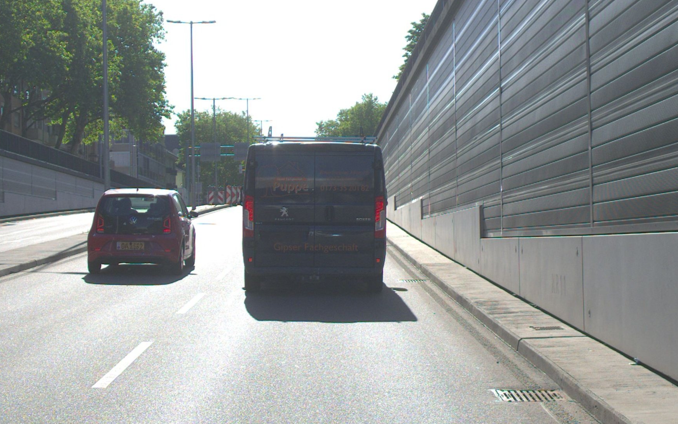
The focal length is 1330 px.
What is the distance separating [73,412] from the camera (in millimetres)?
9165

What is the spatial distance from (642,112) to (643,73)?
304 mm

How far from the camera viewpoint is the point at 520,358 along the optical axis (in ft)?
40.2

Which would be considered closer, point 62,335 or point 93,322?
point 62,335

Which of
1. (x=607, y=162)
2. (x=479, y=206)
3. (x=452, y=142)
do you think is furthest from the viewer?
(x=452, y=142)

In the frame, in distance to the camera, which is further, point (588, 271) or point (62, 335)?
point (62, 335)

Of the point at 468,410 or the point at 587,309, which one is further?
the point at 587,309

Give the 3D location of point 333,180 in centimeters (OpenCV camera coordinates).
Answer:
(-8, -43, 1816)

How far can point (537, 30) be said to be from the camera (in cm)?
1596

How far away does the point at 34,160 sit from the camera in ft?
209

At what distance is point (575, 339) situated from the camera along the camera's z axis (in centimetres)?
1251

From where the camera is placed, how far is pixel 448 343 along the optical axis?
13.4m

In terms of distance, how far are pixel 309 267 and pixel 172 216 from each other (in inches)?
180

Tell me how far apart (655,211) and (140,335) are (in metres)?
5.86

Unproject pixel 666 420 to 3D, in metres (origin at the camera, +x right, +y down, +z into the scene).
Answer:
(2.04, 1.29, 8.31)

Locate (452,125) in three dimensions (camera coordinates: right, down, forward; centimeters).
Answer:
(233, -176, 2738)

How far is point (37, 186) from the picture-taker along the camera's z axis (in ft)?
212

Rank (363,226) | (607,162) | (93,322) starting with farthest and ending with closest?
(363,226) > (93,322) > (607,162)

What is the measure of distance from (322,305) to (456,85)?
9736 mm

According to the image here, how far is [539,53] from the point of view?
52.8 feet

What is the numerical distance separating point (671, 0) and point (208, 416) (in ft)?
14.7

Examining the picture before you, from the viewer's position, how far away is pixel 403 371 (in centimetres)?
1134

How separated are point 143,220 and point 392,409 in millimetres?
13207
